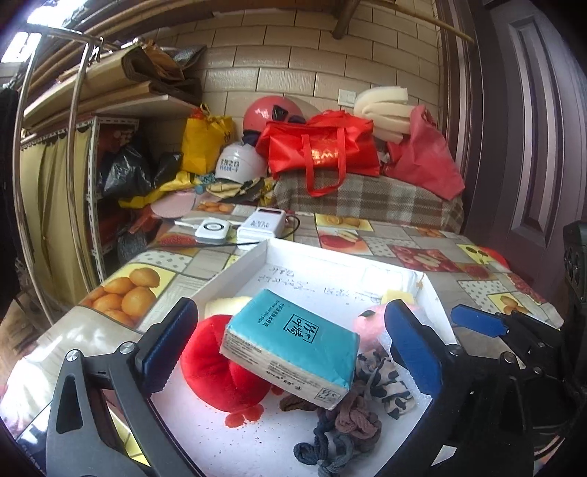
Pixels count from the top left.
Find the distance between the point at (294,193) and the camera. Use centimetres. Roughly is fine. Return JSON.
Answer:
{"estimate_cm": 75}
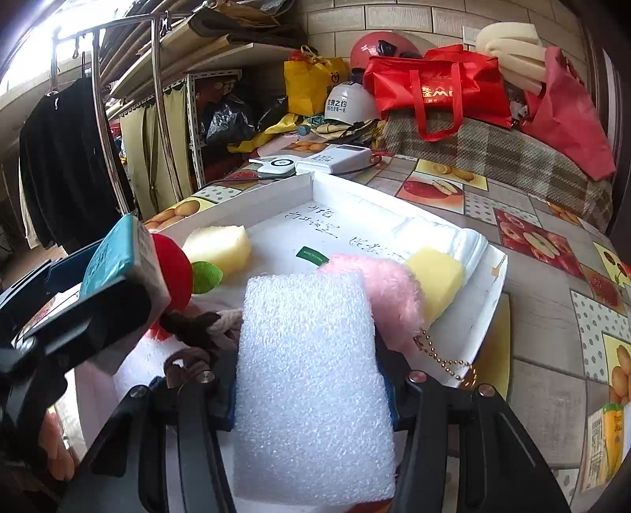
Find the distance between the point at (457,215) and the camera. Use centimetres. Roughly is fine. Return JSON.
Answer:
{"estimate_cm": 29}
